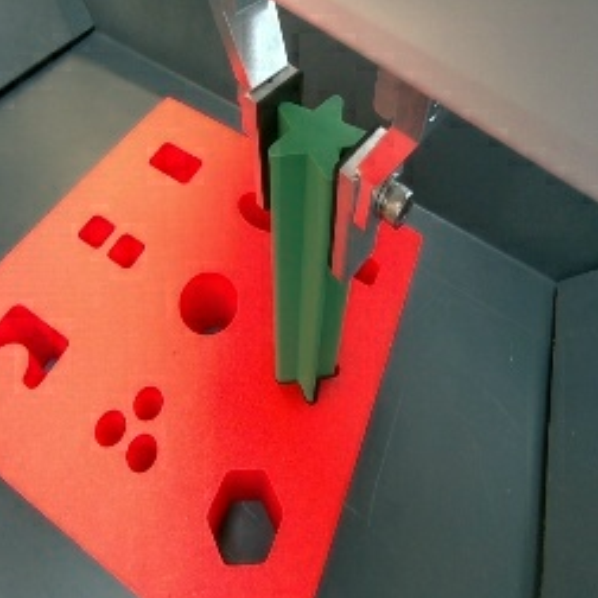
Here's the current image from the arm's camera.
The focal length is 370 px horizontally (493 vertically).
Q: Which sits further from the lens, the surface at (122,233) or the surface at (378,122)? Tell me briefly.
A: The surface at (378,122), by depth.
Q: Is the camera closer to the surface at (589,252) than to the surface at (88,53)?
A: yes
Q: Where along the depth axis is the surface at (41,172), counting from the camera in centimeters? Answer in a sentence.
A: That's 32.8 cm.
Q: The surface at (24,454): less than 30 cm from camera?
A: yes
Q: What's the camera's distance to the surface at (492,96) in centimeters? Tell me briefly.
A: 7.0 cm, roughly.
